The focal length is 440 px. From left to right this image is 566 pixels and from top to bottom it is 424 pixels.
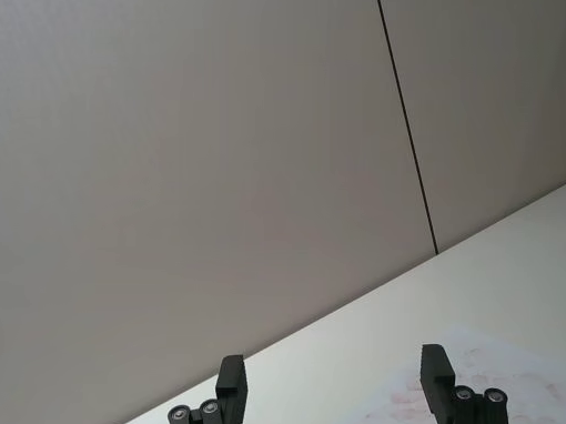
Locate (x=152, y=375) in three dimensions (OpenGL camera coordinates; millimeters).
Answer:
(-133, -168, -454)

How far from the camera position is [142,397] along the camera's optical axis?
0.452 meters

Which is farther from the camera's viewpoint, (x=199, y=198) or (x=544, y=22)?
(x=544, y=22)

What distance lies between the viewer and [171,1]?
0.421 m

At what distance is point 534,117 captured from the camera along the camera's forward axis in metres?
0.645

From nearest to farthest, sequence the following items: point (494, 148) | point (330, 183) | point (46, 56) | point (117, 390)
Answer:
point (46, 56) < point (117, 390) < point (330, 183) < point (494, 148)

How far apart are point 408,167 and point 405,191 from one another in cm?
3.2

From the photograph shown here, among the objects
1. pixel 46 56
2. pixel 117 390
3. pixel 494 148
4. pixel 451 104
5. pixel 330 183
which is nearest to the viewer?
pixel 46 56

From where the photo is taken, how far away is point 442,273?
53.7 centimetres

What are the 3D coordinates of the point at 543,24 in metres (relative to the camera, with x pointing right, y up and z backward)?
(0.389, 0.280, -0.629)

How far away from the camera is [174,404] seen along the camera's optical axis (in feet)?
1.470

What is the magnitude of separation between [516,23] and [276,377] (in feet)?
1.904

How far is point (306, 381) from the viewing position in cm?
41.8

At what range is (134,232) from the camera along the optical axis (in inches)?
16.99

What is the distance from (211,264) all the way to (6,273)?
18.1cm

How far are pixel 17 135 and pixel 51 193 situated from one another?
2.15 inches

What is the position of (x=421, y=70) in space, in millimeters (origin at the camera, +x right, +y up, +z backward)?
(177, 181, -550)

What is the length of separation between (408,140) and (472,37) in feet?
0.573

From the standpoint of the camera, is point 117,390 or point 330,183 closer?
point 117,390

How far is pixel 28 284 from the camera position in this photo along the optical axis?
399mm

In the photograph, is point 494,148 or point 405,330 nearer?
point 405,330

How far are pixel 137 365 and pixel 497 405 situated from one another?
1.264 feet

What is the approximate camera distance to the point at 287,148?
0.487m
